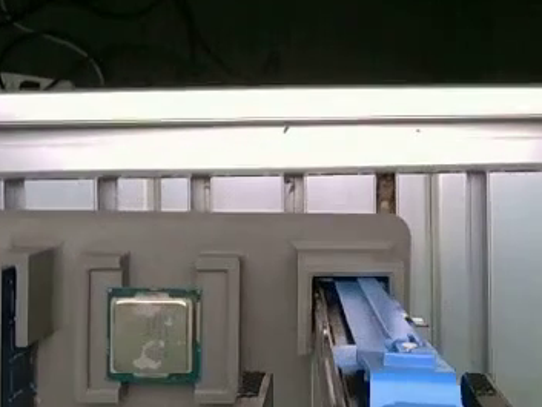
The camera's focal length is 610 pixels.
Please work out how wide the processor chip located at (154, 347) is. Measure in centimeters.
~3.5 cm
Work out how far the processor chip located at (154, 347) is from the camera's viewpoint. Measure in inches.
~9.4 in
